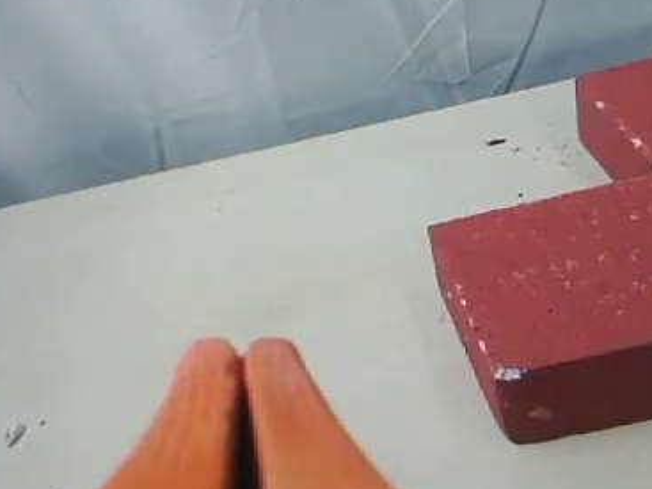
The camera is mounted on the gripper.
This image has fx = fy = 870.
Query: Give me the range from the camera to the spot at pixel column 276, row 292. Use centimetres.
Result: Estimated at 55.5 cm.
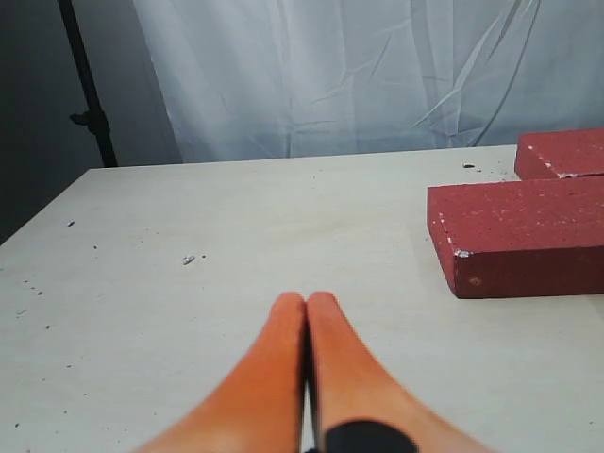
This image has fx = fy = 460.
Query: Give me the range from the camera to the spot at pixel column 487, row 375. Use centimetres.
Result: Estimated at 33.3 cm.
